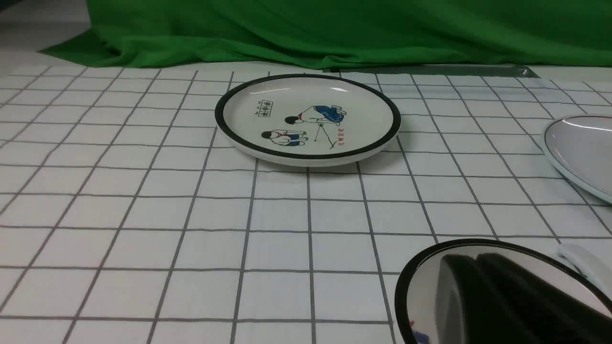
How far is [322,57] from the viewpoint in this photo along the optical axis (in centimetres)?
60.9

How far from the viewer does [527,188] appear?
387 millimetres

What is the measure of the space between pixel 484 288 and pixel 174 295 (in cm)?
22.6

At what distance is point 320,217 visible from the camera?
1.135 ft

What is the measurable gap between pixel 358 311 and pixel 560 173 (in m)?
0.26

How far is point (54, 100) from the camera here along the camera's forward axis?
501mm

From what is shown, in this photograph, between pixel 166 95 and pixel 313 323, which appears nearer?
pixel 313 323

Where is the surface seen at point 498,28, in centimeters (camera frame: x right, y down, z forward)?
(26.6, -20.7, 60.4)

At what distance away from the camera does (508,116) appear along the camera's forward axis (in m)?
0.50

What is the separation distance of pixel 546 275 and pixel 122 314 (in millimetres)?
247

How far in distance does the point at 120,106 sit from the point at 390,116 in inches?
11.90

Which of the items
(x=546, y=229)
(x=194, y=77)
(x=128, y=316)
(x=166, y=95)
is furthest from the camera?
(x=194, y=77)

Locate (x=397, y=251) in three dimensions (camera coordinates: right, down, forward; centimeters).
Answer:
(6.6, 5.5, 31.8)

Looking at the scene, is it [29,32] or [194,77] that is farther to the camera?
[29,32]

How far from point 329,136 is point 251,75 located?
193mm

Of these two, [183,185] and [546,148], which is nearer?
[183,185]

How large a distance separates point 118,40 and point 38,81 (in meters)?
0.12

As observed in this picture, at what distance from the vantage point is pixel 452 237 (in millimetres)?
332

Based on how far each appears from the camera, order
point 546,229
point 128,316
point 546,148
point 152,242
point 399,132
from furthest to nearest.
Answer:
1. point 399,132
2. point 546,148
3. point 546,229
4. point 152,242
5. point 128,316

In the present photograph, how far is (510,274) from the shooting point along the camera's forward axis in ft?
0.34

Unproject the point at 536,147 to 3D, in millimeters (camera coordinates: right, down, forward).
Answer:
(236, -31, 447)

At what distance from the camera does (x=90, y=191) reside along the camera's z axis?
36.3 cm

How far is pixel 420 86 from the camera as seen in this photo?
562mm
